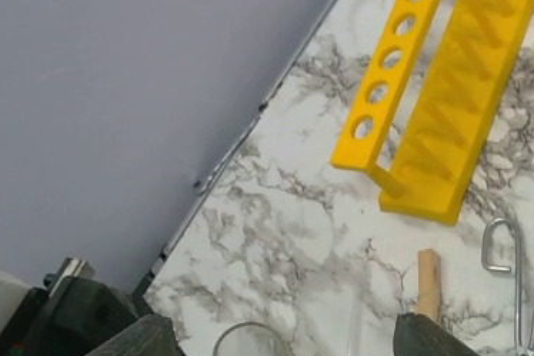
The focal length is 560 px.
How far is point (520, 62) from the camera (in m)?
0.488
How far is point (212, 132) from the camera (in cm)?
72.9
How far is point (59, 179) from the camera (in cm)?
64.3
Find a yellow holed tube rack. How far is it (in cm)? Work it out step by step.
Location: (426, 180)
Edge pixels: (378, 49), (501, 94)
Size in pixels = sqrt((501 - 378)^2 + (94 - 49)^2) = 131 px
Real size: about 11.4 cm
Distance = focal length * real size / size in pixels = 560 * 11.4 / 131 = 48.7 cm
